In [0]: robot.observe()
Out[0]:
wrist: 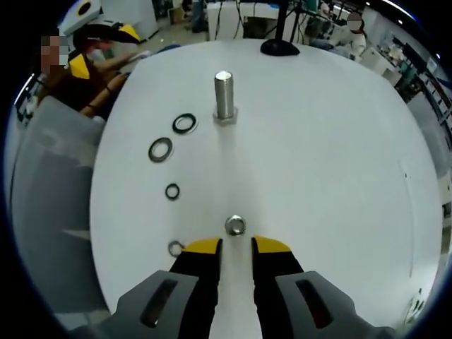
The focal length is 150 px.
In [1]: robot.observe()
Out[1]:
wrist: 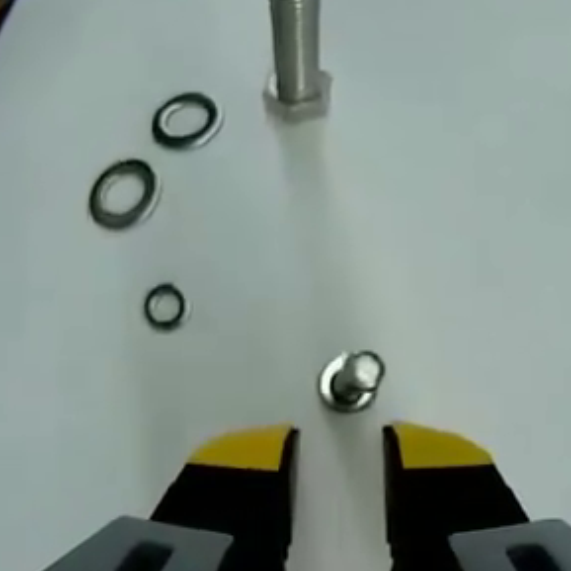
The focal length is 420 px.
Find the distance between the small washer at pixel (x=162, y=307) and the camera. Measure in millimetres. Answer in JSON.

{"estimate_mm": 154}

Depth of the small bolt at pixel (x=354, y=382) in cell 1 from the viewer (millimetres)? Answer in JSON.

{"estimate_mm": 141}

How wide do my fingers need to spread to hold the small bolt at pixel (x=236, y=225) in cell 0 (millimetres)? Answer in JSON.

{"estimate_mm": 19}

